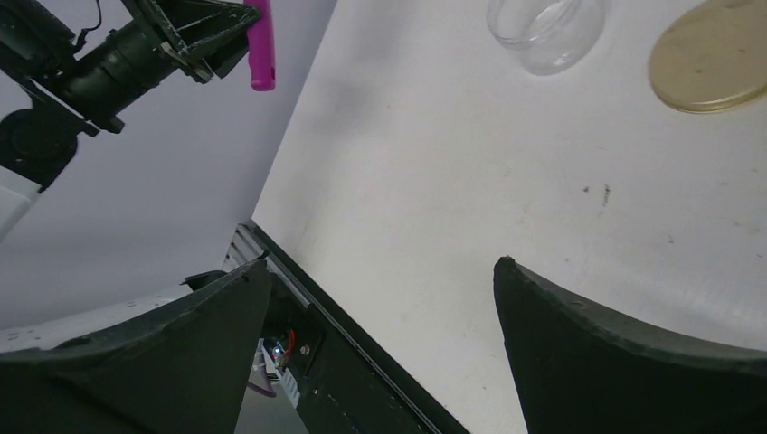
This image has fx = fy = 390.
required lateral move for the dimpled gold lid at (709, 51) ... right
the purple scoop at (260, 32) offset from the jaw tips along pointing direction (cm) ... 31.6
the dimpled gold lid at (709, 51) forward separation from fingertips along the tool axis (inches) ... 7.2
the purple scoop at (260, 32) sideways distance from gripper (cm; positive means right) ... -12.5
